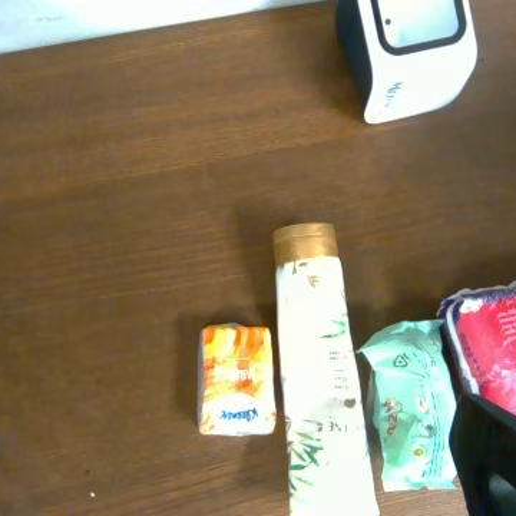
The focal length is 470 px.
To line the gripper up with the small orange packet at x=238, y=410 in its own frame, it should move 1.0 centimetres right and 17.2 centimetres down.
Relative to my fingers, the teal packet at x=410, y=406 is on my right.
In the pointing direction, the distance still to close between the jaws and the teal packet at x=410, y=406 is 16.8 centimetres.
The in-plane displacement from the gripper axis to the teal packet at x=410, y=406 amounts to 12.6 centimetres right and 15.6 centimetres down.
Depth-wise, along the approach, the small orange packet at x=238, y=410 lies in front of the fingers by 18.1 centimetres.
